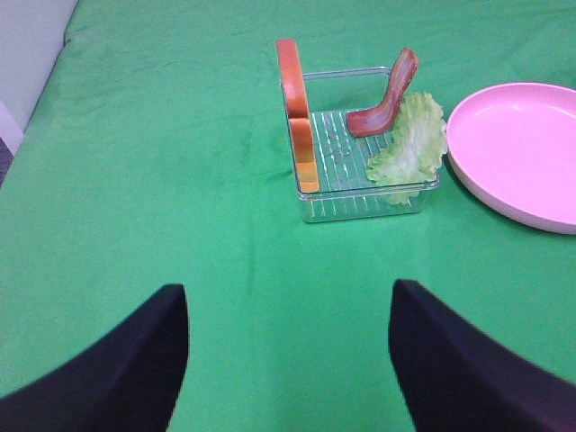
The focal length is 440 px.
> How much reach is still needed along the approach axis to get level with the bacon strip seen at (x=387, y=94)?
42.6 cm
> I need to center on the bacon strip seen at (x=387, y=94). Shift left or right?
right
